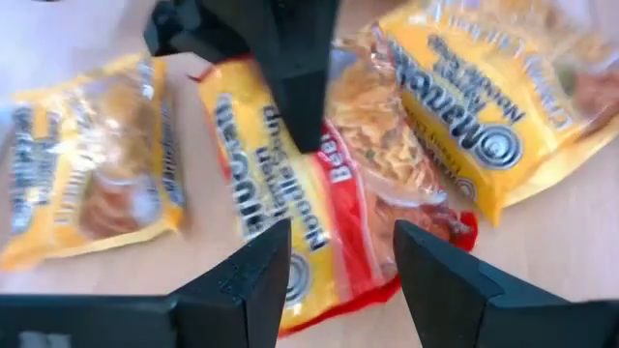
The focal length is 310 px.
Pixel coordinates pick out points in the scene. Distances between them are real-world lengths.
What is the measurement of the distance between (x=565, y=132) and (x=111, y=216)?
0.26m

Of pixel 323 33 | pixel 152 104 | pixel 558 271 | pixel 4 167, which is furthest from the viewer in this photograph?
pixel 4 167

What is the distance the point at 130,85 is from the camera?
0.731ft

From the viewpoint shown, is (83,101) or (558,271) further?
(83,101)

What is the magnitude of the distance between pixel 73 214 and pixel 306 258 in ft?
0.52

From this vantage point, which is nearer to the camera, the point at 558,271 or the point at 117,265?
the point at 558,271

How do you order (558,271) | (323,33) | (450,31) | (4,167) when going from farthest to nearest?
(4,167) > (450,31) > (558,271) > (323,33)

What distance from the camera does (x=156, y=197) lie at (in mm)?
198

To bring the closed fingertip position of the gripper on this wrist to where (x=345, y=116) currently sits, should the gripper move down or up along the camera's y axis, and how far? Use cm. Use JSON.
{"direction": "up", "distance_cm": 4.9}

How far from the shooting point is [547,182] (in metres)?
0.17

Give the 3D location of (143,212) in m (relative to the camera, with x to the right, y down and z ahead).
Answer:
(-0.106, 0.022, 0.196)

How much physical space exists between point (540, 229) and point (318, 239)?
0.13 metres

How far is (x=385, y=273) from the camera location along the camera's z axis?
14.1 cm

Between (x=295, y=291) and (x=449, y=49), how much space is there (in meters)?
0.16

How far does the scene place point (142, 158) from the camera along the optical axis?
20.5 centimetres

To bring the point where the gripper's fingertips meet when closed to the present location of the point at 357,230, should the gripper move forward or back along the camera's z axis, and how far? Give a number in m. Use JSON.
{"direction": "forward", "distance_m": 0.034}

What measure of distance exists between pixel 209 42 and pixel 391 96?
0.313 feet

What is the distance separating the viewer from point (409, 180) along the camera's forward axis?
5.93 inches

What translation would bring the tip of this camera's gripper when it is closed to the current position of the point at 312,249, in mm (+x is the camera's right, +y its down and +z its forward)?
(-10, 14, 31)

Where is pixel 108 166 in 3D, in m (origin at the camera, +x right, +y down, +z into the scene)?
(-0.131, -0.007, 0.201)

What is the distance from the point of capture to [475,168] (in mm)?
166

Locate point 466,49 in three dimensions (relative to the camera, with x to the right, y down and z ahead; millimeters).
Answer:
(91, -75, 182)

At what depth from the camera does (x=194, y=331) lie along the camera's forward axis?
0.131 ft

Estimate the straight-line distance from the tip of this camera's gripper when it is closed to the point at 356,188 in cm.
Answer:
4.2

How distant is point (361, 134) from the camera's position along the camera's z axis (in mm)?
154

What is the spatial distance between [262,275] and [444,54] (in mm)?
172

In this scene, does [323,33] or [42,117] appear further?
[42,117]
